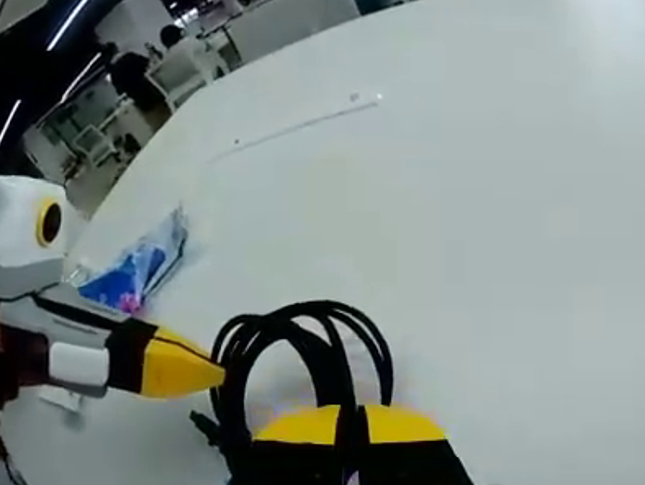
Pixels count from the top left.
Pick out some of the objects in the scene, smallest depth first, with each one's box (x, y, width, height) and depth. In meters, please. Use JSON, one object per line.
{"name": "coiled black cable", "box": [192, 300, 203, 165], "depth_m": 0.187}
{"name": "blue plastic package", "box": [77, 208, 111, 107], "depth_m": 0.324}
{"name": "white office chair", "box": [149, 43, 79, 68], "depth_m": 2.403}
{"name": "white office chair", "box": [72, 125, 43, 42], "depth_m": 3.579}

